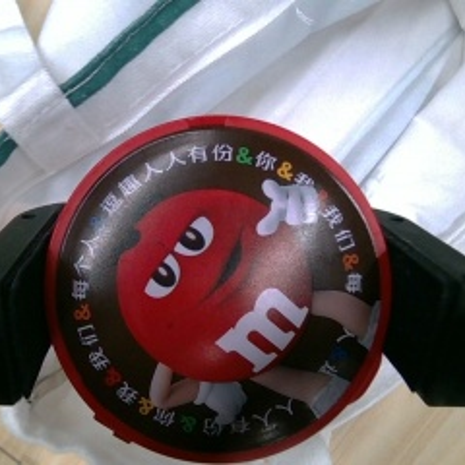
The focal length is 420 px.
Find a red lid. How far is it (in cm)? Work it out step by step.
Position in the image: (219, 266)
Edge pixels: (47, 288), (388, 288)
Span in the image = 388 - 47 = 341 px
Real span: about 6.7 cm
Depth = focal length * real span / span in the image = 420 * 6.7 / 341 = 8.3 cm
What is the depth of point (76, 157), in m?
0.166
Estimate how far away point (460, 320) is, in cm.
7.1
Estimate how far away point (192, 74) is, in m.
0.169
